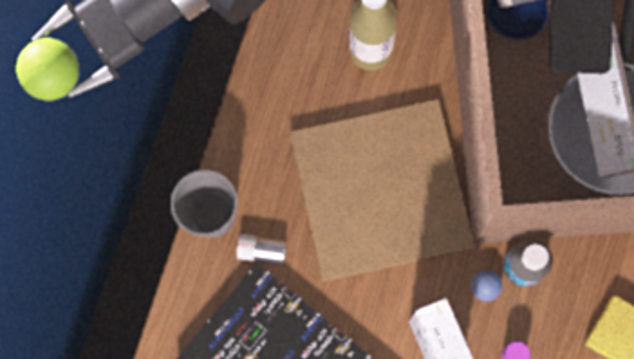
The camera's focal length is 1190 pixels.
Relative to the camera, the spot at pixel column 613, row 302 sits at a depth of 1.54 m.
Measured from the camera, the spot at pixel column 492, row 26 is 1.62 m away.
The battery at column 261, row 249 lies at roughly 1.56 m from the camera.
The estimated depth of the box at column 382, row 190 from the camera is 1.58 m.
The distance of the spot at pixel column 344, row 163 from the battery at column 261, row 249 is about 0.16 m.
